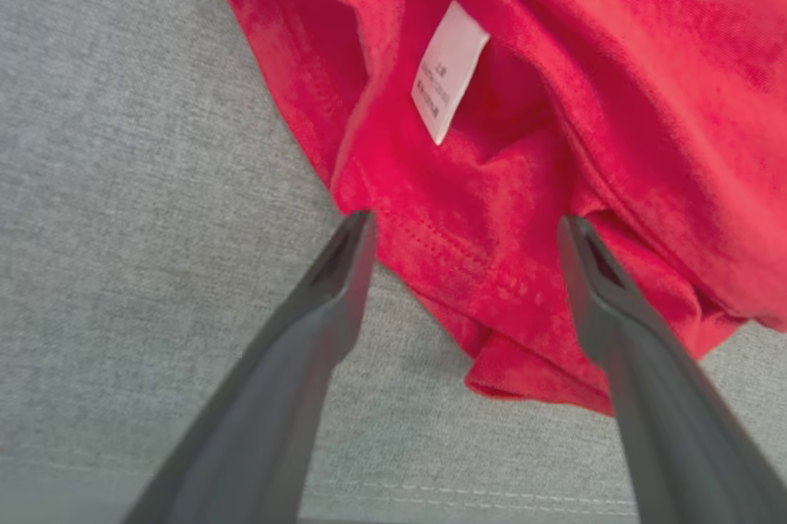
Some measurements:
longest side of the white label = 2.8 centimetres.
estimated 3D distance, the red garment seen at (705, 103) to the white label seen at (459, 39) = 6.4 centimetres.
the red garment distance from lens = 11.3 centimetres.
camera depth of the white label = 10.6 centimetres.
